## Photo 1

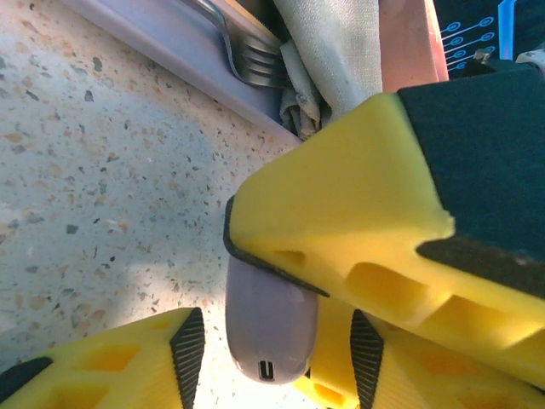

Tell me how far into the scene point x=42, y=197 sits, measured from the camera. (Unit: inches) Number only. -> 3.4
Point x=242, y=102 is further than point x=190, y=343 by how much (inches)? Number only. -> 2.3
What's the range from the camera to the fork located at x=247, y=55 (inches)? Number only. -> 6.2
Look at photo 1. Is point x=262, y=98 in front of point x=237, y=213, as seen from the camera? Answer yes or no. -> no
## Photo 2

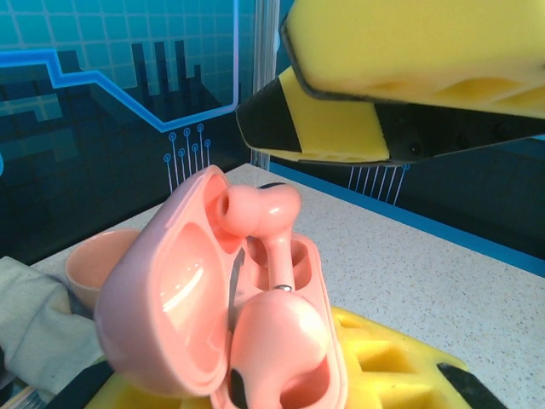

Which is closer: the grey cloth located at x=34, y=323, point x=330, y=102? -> point x=330, y=102
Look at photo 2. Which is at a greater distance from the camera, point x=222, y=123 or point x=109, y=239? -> point x=222, y=123
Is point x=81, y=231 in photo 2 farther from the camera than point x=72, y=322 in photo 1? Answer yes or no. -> yes
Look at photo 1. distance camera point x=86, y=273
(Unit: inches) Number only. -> 3.6
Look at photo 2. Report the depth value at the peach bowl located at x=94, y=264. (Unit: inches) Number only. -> 17.4
